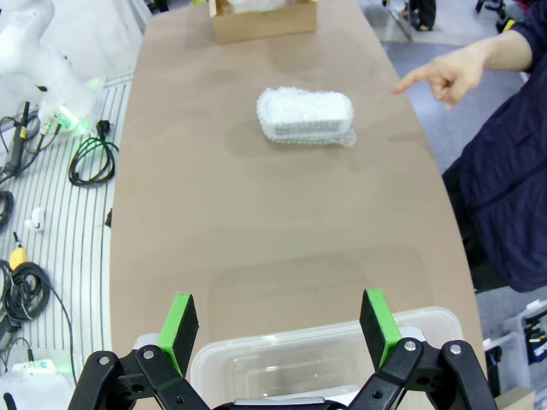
From the camera, pixel 200,112 is more distant than pixel 438,302 by 16.6 cm.
In the real scene, pixel 325,23 and the box @ 256,24 are separated by 18.2 cm, point to point.
The z-distance from the camera to pixel 323,23 is 67.8 cm.
